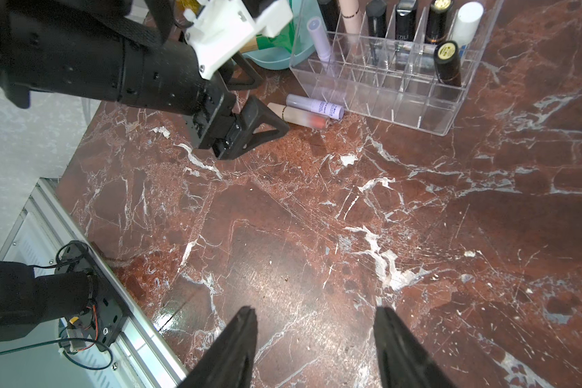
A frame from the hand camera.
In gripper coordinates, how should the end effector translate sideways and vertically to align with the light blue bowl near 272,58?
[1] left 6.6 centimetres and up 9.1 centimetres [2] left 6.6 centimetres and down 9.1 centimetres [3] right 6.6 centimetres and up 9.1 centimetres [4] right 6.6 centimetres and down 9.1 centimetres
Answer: 1
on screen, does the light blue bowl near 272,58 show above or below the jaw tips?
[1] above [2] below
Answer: 1
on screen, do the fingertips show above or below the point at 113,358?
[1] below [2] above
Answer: 2
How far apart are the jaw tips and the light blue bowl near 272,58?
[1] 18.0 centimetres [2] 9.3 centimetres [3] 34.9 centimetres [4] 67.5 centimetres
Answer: 3
